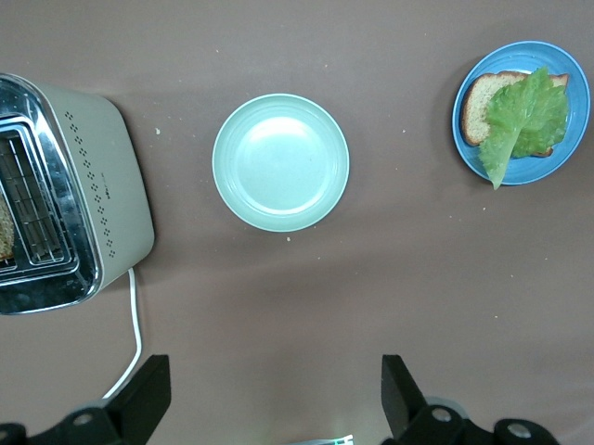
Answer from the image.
| the toaster lateral position vs fingertips | left by 0.226 m |
| fingers to the toaster forward along the approach axis | 0.213 m |
